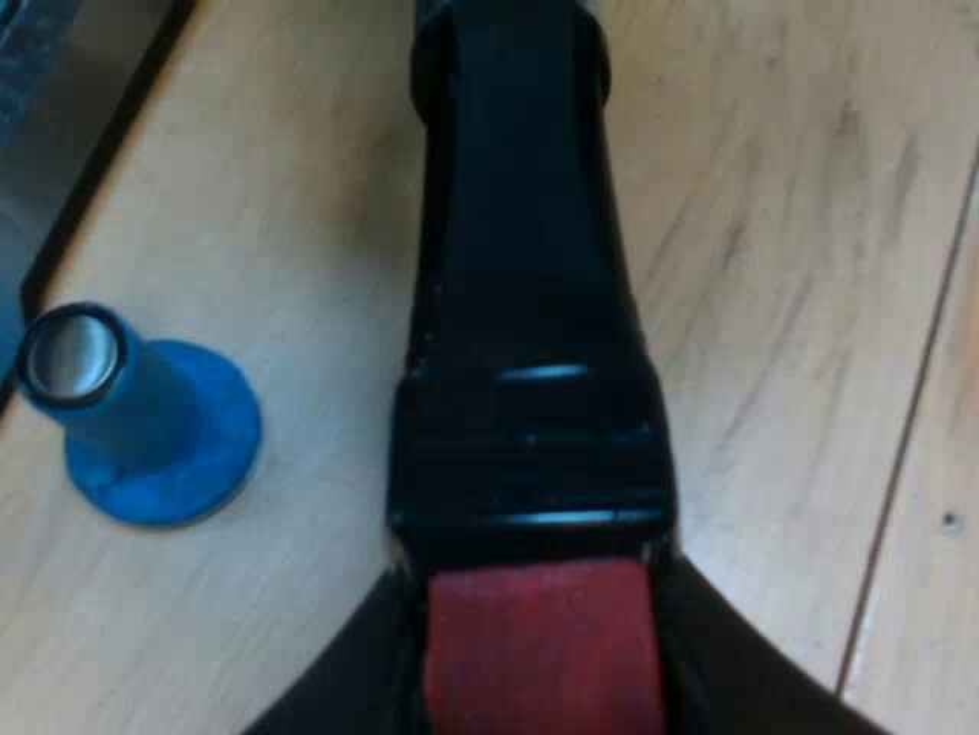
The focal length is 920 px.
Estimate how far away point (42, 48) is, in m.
0.235
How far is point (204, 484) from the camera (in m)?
0.240
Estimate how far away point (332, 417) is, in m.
0.261
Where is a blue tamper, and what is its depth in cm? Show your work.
Position in the image: (161, 421)
Edges: (94, 505), (162, 340)
Size in the image = sqrt((162 - 94)**2 + (505 - 340)**2) = 178 px
True size ~ 4.6 cm
Distance from the camera = focal length * true size / size in the image = 920 * 4.6 / 178 = 23.8 cm
